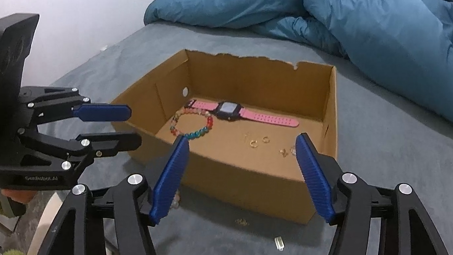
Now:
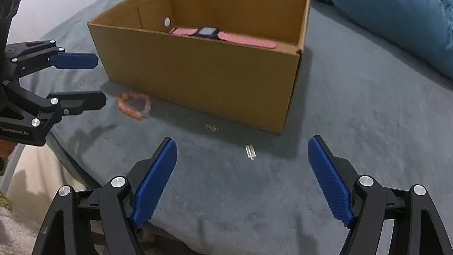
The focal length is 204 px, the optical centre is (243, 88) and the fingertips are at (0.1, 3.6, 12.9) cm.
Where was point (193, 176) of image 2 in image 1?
out of view
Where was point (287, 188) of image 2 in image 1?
out of view
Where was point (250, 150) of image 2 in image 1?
[279, 242]
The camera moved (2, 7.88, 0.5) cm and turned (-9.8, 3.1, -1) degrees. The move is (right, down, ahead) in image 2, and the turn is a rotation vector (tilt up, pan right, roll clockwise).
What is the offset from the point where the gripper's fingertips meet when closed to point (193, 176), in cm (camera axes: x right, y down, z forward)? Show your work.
Same point in image 1: out of view, so can't triangulate
Depth ≈ 18.5 cm
Right of the camera ≈ -5.0 cm
Down from the camera ≈ 8.7 cm
Offset = (right, down, depth) - fingertips = (-5.0, 8.7, 18.5) - (0.1, 3.6, 12.9) = (-5.1, 5.1, 5.6) cm
Would closing now pinch that exact spot? no
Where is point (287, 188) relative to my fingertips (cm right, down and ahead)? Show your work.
Same point in image 1: out of view, so can't triangulate
Depth ≈ 17.6 cm
Right of the camera ≈ 4.2 cm
Down from the camera ≈ 9.6 cm
Offset = (right, down, depth) - fingertips = (4.2, 9.6, 17.6) - (0.1, 3.6, 12.9) = (4.1, 6.0, 4.7) cm
Would closing now pinch that exact spot? no
